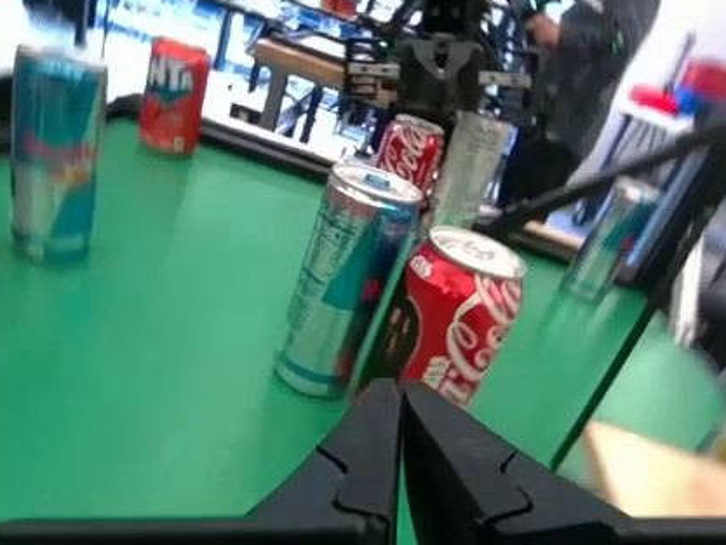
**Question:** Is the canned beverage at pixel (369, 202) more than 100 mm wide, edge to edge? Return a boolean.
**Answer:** false

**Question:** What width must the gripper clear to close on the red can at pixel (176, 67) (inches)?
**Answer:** That'd be about 2.4 in.

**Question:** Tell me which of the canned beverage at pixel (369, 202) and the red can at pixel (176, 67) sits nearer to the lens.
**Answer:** It looks like the canned beverage is nearer.

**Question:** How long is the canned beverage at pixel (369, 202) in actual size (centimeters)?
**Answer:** Around 13.8 cm, longest side.

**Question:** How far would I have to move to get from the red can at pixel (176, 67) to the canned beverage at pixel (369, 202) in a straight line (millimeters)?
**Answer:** Best guess: 419 mm.

